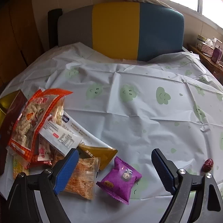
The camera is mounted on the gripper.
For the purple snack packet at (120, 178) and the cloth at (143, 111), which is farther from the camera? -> The cloth
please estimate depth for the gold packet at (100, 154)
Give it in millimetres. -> 162 mm
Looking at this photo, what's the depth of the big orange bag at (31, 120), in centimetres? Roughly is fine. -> 17 cm
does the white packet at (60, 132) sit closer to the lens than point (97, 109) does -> Yes
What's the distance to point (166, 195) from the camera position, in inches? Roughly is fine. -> 5 in
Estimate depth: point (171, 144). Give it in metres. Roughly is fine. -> 0.18 m
